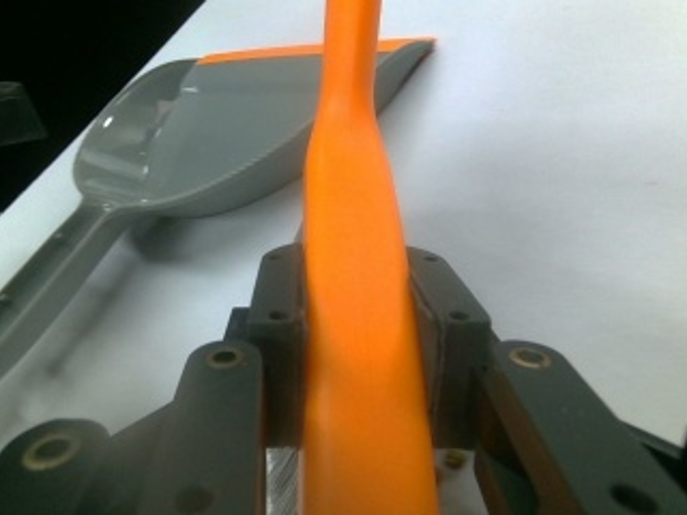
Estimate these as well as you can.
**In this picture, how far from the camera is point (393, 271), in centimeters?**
It's about 8.8 centimeters away.

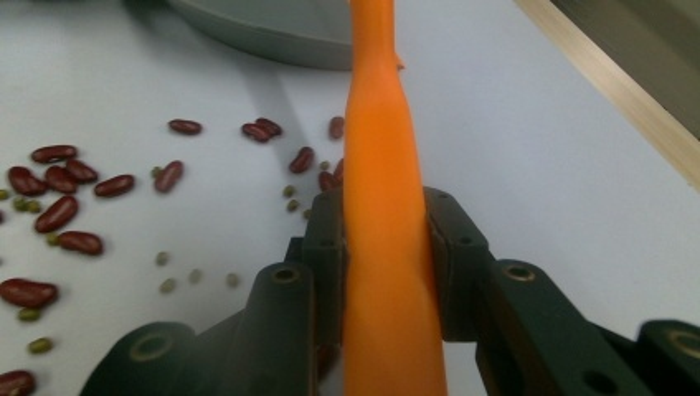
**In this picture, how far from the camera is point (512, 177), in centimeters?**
It's about 20.4 centimeters away.

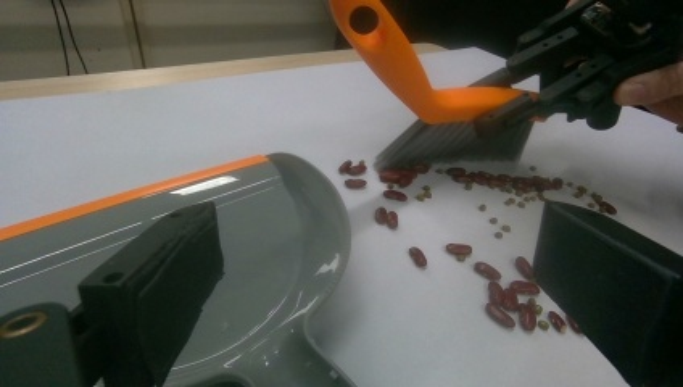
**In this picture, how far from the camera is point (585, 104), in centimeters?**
It's about 21.9 centimeters away.

